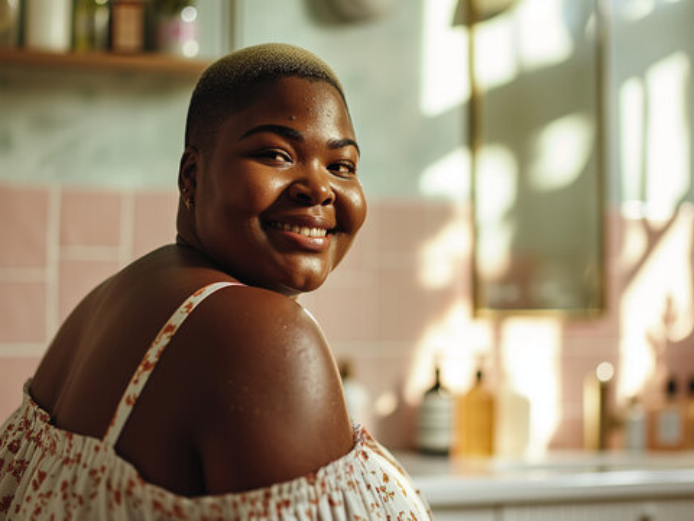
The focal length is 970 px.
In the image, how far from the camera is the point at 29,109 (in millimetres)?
2168

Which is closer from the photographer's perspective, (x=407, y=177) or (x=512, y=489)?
(x=512, y=489)

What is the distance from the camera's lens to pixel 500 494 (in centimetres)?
198

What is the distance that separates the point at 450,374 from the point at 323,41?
0.87 m

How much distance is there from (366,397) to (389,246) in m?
0.37

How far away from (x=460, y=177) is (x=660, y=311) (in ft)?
2.15

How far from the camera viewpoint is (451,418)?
7.53 feet

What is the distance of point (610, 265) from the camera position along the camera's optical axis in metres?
2.53

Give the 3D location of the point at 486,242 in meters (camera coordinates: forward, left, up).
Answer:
(2.44, -0.35, 0.05)

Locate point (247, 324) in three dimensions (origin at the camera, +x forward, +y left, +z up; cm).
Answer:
(62, 6, -4)

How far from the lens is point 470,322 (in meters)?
2.44

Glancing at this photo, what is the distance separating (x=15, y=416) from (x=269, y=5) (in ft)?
5.14

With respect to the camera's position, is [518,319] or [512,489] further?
[518,319]

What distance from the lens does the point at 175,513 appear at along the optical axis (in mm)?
612

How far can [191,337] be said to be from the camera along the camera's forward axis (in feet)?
2.08

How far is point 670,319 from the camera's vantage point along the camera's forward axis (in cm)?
257

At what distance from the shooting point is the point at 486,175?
2.44m

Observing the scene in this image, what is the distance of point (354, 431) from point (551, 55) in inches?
77.4

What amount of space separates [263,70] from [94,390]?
270mm

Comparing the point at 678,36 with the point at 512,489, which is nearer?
the point at 512,489

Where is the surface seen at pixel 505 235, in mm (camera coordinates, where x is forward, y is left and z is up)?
(2457, -400, 64)
